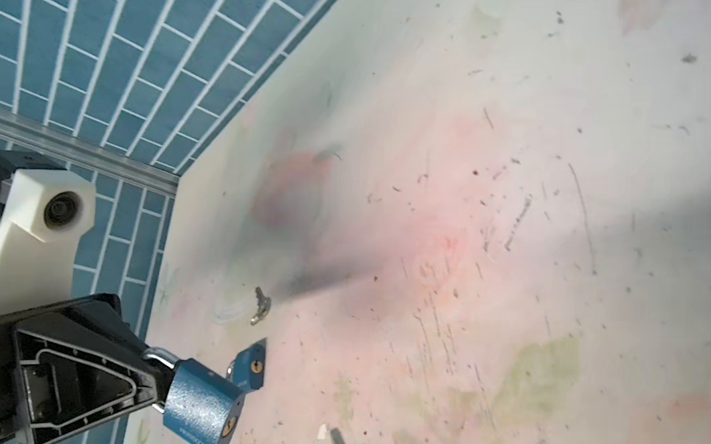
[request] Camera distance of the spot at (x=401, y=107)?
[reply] Around 0.342 metres
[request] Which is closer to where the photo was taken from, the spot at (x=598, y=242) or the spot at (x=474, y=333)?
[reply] The spot at (x=598, y=242)
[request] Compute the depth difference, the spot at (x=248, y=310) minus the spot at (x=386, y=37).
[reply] Around 0.070 metres
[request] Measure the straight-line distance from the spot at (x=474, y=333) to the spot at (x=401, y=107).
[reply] Around 0.178 metres
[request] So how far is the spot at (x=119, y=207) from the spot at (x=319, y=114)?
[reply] Around 0.575 metres
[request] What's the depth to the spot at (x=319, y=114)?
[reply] Around 0.456 metres
